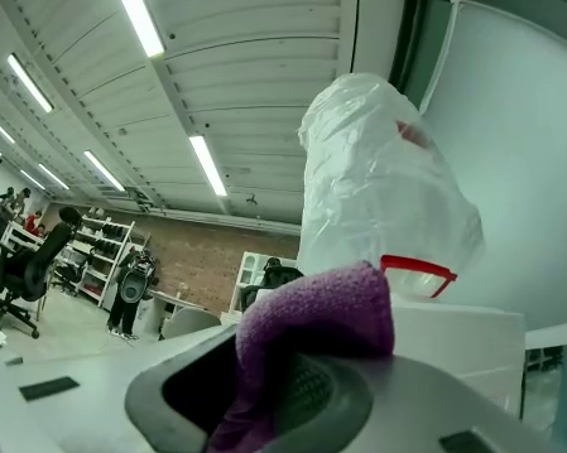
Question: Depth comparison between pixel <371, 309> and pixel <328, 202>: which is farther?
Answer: pixel <328, 202>

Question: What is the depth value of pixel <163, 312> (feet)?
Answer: 9.4 ft

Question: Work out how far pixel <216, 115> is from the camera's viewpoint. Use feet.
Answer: 6.8 ft

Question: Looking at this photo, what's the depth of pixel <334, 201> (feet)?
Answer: 0.8 ft

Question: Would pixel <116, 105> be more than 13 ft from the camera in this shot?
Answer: no

